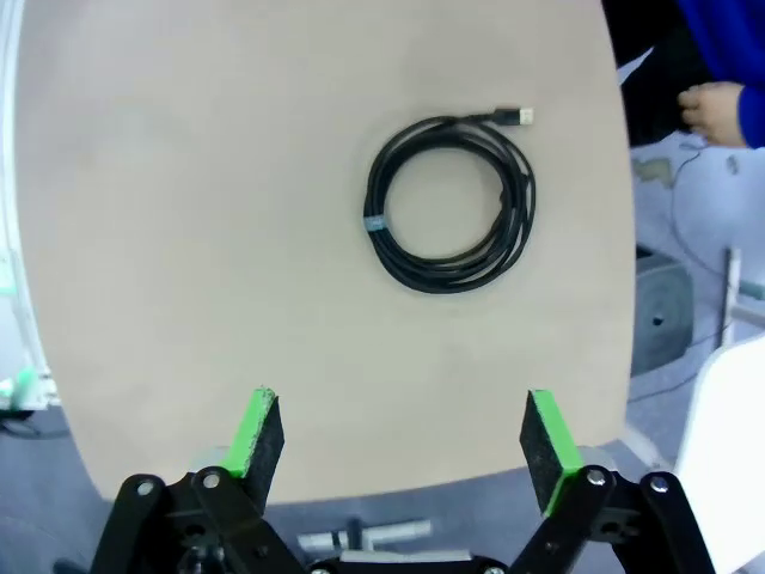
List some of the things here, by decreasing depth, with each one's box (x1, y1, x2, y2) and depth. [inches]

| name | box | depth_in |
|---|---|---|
| white chair | [675, 335, 765, 574] | 18.3 |
| coiled black cable | [363, 109, 536, 294] | 13.6 |

